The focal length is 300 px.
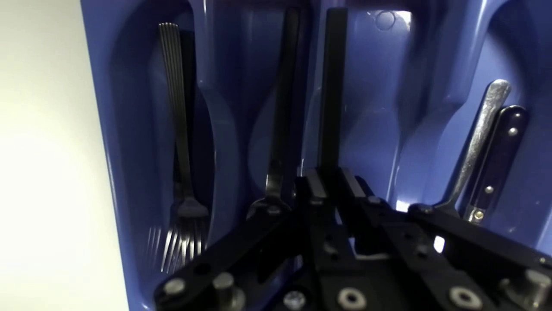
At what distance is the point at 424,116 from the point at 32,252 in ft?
1.275

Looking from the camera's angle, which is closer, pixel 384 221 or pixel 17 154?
pixel 384 221

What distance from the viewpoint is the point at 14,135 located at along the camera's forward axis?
0.859ft

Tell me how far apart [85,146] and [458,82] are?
0.918 feet

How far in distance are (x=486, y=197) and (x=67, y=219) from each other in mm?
359

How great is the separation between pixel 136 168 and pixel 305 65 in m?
0.146

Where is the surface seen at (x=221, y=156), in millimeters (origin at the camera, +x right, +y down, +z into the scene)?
(-39, 1, 230)

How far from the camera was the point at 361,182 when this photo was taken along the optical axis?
149 mm

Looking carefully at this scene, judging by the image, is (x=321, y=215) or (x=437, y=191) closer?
(x=321, y=215)

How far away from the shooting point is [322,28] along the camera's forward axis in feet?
0.540

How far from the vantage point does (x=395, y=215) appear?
0.117 meters

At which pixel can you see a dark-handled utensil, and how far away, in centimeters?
(334, 77), 15.5 centimeters

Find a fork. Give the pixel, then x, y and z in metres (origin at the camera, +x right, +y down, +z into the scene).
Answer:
[176,87], at (-0.068, -0.049, 0.211)

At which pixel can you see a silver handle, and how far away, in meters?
(478,133), 0.203 meters

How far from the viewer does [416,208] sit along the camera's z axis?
122 mm

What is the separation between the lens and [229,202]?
9.27 inches

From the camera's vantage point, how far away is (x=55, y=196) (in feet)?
0.915

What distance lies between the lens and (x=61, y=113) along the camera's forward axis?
24.7 centimetres

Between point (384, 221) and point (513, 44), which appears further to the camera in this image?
point (513, 44)

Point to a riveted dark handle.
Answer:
(503, 147)

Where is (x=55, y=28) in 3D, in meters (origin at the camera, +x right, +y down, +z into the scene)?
(-0.163, -0.095, 0.223)
